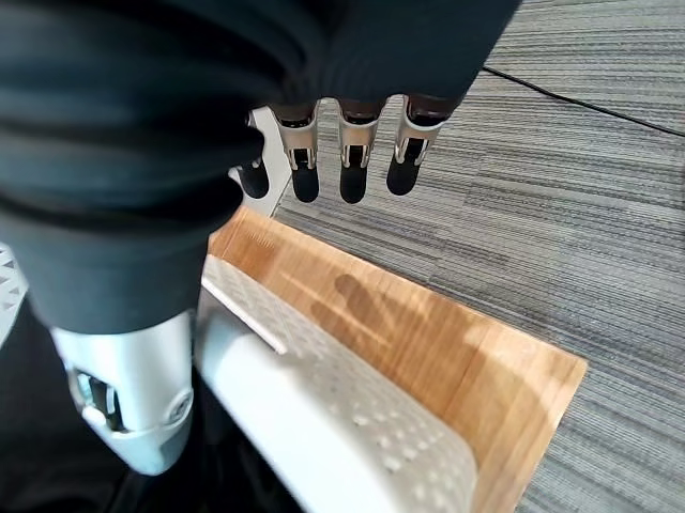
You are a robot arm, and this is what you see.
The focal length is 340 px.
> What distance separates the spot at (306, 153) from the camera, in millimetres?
Approximately 144 mm
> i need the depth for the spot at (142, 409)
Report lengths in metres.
Approximately 0.079 m
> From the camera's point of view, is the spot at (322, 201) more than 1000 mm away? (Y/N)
N
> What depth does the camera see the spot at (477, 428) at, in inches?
Approximately 4.8 in
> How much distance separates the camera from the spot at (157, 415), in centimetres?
Approximately 8.3 cm
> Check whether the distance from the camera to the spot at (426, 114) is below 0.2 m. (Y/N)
Y
